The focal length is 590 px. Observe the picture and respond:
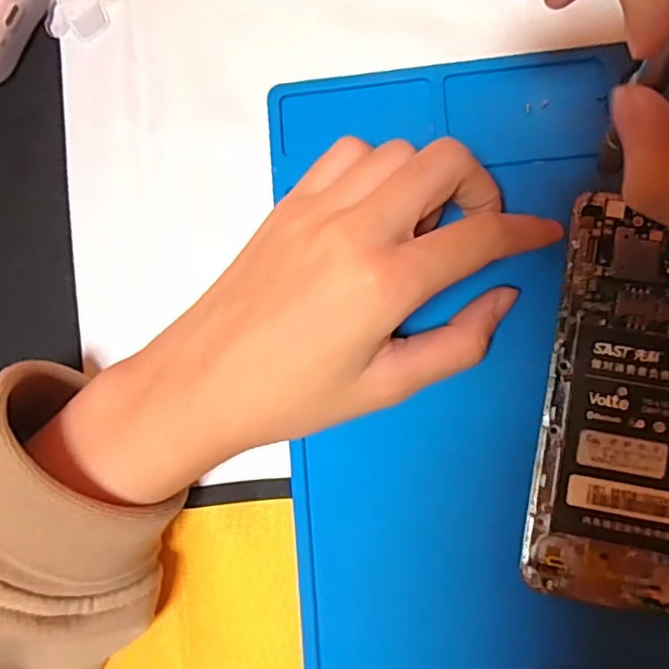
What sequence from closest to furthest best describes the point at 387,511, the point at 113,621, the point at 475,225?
the point at 475,225 → the point at 113,621 → the point at 387,511

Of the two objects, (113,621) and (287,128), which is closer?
(113,621)

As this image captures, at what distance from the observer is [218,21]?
0.239 m

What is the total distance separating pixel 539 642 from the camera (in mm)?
208

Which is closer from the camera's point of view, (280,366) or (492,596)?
(280,366)

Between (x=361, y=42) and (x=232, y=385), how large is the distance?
14.2 cm

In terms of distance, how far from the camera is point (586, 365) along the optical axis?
20.3 cm

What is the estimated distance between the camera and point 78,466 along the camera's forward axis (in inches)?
7.52

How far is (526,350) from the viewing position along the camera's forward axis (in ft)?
0.685

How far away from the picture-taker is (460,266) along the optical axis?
0.576 feet

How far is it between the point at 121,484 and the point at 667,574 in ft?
0.595

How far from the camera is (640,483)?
0.198 m

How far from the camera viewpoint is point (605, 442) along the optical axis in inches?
7.87

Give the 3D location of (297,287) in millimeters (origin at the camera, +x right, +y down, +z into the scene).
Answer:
(-10, -15, 180)

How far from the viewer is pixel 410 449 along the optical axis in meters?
0.222

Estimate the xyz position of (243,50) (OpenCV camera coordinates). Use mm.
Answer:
(-34, -114, 236)

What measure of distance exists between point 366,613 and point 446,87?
199 mm

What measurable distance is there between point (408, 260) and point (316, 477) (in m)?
0.095

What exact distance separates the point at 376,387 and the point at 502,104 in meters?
0.117

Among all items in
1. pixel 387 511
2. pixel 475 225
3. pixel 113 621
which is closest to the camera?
pixel 475 225

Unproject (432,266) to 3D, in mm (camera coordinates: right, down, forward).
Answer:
(30, -21, 173)

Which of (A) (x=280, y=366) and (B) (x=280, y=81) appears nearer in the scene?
(A) (x=280, y=366)

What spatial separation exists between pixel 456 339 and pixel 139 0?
19.1 centimetres
